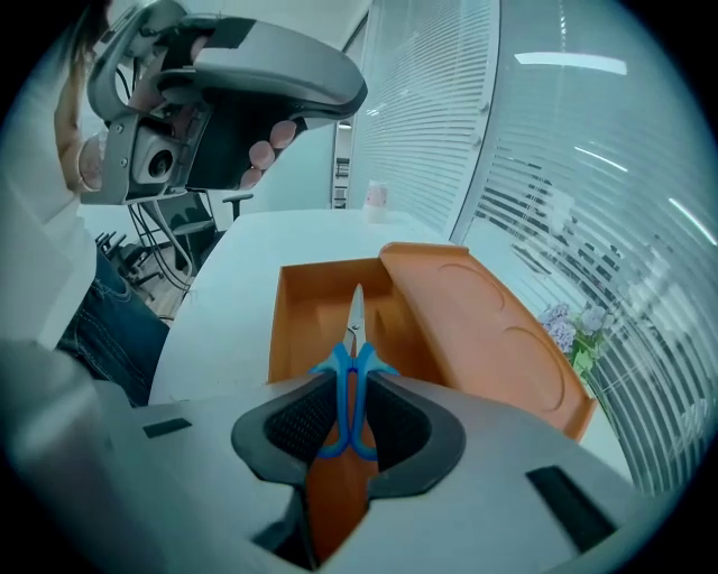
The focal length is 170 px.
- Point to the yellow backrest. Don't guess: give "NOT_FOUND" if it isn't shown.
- NOT_FOUND
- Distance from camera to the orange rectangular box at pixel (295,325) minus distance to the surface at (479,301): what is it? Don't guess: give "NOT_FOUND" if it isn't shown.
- 2.6 cm
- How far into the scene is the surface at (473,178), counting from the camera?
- 34.0 cm
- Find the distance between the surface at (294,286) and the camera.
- 18.8 cm
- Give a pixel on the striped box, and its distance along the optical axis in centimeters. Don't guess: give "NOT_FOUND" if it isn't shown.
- NOT_FOUND
